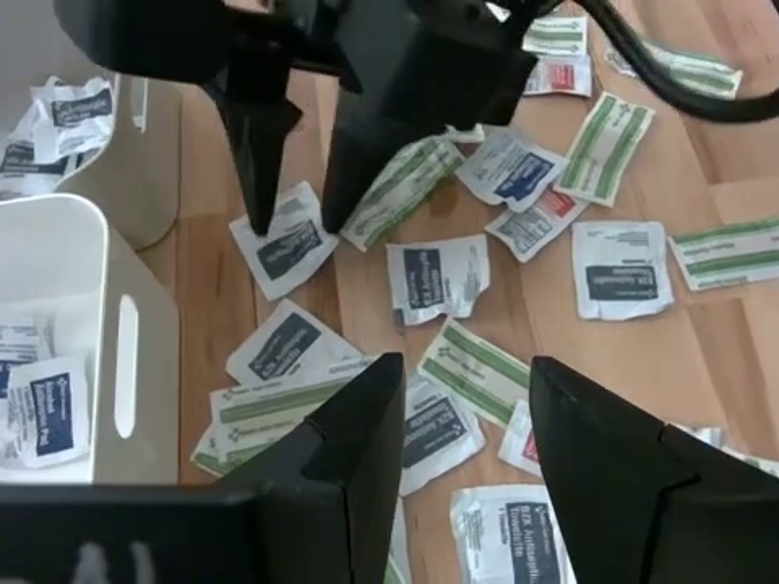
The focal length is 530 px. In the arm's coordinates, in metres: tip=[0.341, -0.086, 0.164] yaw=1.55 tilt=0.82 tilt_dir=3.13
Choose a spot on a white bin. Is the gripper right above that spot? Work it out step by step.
White bin: pixel (28, 253)
Spot straight below the gripper: (452, 486)
Gap right in the image ≈ -0.194 m
Gap up in the image ≈ 0.094 m
Image right, in the arm's axes = (cos(yaw), sin(yaw)) = (cos(1.55), sin(1.55)) = (0.021, 1.000)
Image up, in the arm's axes = (-sin(yaw), cos(yaw)) = (-1.000, 0.021)
Move = gap right × image right + gap up × image up = -0.194 × (0.021, 1.000) + 0.094 × (-1.000, 0.021) = (-0.098, -0.192) m
New position = tip + move = (0.341, -0.086) + (-0.098, -0.192) = (0.243, -0.278) m
Distance to move = √((-0.098)² + (-0.192)²) = 0.216 m
Lined up (within 0.02 m)? 0.216 ≥ 0.02, so no
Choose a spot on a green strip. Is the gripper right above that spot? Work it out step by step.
Green strip: pixel (473, 391)
Spot straight below the gripper: (452, 486)
Gap right in the image ≈ 0.011 m
Gap up in the image ≈ 0.044 m
Image right, in the arm's axes = (cos(yaw), sin(yaw)) = (cos(1.55), sin(1.55)) = (0.021, 1.000)
Image up, in the arm's axes = (-sin(yaw), cos(yaw)) = (-1.000, 0.021)
Move = gap right × image right + gap up × image up = 0.011 × (0.021, 1.000) + 0.044 × (-1.000, 0.021) = (-0.044, 0.012) m
New position = tip + move = (0.341, -0.086) + (-0.044, 0.012) = (0.297, -0.074) m
Distance to move = √((-0.044)² + 0.012²) = 0.046 m
Lined up (within 0.02 m)? 0.046 ≥ 0.02, so no
